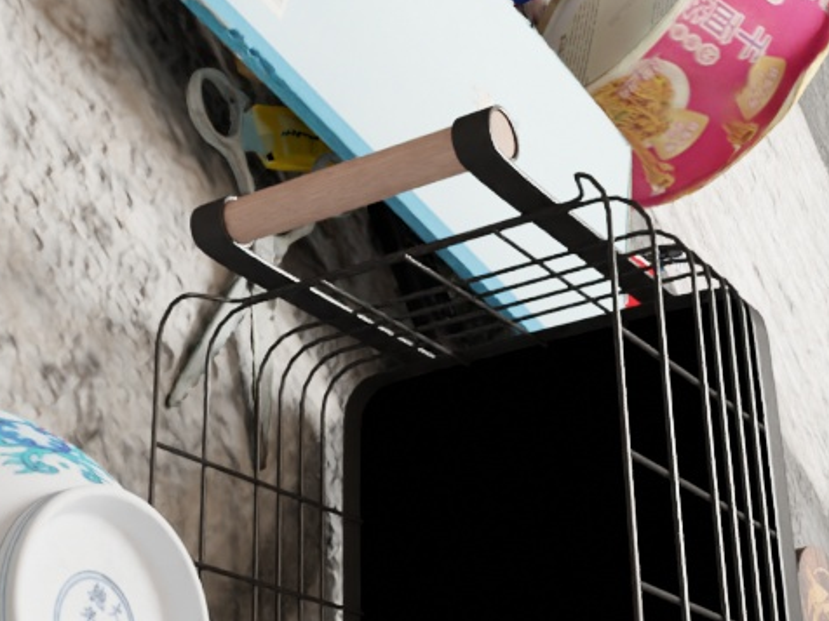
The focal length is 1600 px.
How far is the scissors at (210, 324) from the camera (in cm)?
58.2
